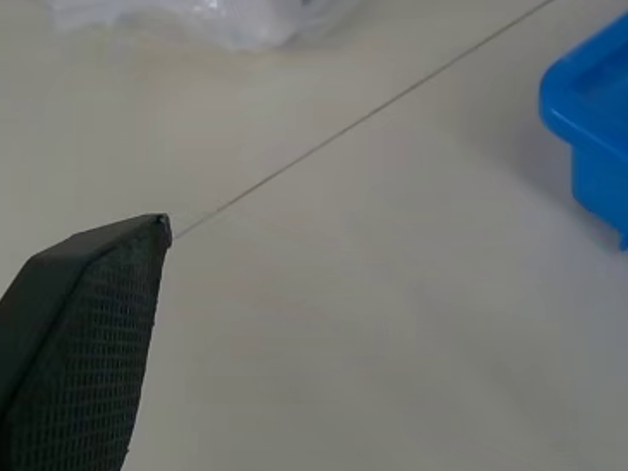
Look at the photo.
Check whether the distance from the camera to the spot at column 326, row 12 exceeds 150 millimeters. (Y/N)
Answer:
Y
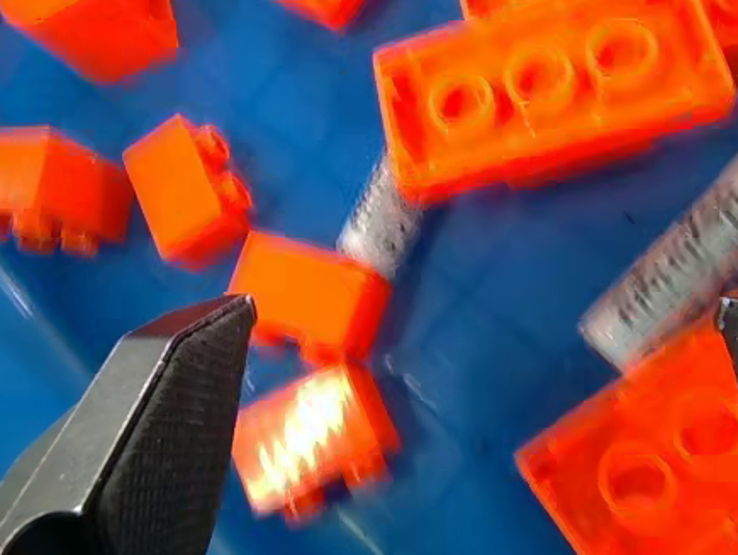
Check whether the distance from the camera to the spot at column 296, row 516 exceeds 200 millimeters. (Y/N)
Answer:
N
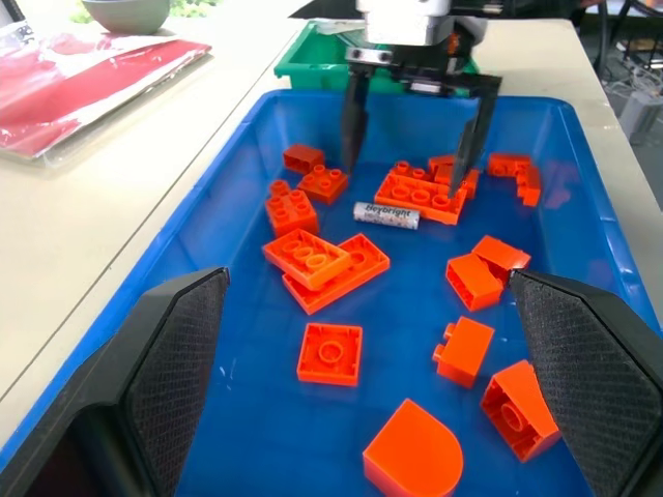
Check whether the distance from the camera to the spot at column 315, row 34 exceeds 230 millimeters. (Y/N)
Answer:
Y
